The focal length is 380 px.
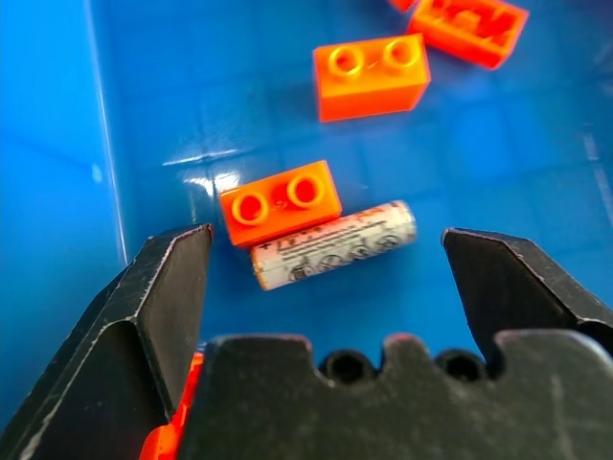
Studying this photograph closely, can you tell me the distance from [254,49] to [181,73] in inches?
1.09

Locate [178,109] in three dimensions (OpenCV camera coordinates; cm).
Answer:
(-4.4, -4.3, 13.4)

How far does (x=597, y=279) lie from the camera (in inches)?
4.88

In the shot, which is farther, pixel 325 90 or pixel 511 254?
pixel 325 90

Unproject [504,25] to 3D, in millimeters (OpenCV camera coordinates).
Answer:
(65, -65, 120)

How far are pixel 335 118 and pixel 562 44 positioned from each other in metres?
0.086

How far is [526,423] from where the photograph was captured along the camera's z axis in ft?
0.143

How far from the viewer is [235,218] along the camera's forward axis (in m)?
0.111

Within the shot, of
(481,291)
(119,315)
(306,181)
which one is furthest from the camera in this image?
(306,181)

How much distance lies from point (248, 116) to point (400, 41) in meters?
0.055

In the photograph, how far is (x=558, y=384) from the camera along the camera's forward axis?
4.8cm

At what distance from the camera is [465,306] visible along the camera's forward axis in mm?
97

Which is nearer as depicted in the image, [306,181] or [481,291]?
[481,291]

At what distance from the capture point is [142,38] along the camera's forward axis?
0.137m

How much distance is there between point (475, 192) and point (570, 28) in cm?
7.0

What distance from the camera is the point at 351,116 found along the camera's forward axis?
131mm

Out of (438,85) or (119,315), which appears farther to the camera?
(438,85)

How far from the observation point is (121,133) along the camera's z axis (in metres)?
0.132

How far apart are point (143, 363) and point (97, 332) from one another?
0.011 metres

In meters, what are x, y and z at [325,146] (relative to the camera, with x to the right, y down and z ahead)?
(0.008, -0.029, 0.132)

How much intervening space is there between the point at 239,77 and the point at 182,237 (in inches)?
2.96

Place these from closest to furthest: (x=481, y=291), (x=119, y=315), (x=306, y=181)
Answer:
(x=119, y=315)
(x=481, y=291)
(x=306, y=181)

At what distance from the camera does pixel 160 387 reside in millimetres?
67
